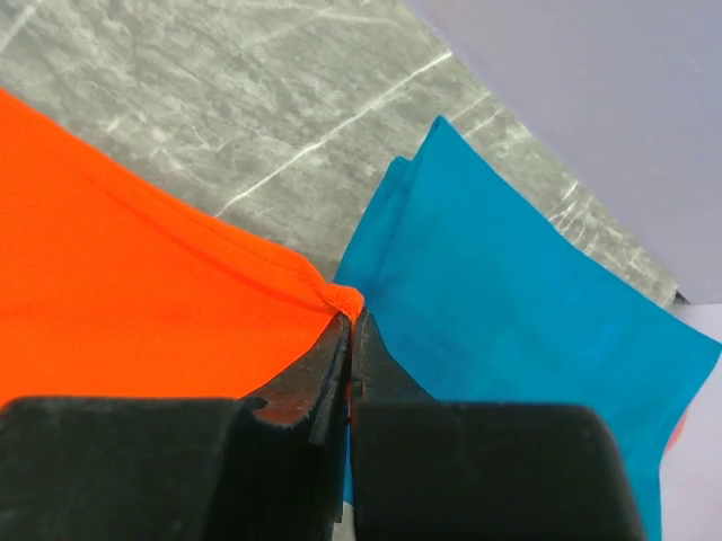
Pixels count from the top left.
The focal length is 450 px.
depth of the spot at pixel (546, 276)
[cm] Approximately 28.3 cm.
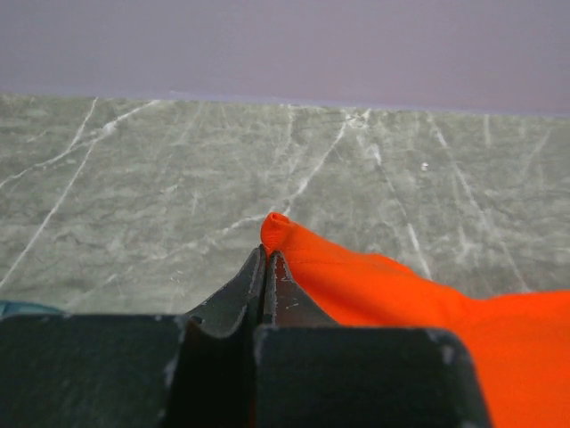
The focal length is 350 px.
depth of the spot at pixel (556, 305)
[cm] Approximately 28.2 cm.
